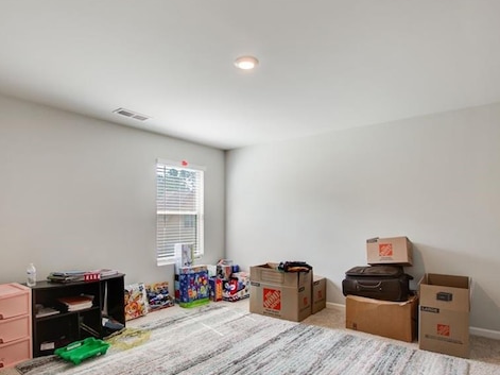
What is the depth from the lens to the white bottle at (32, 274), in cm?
296.5
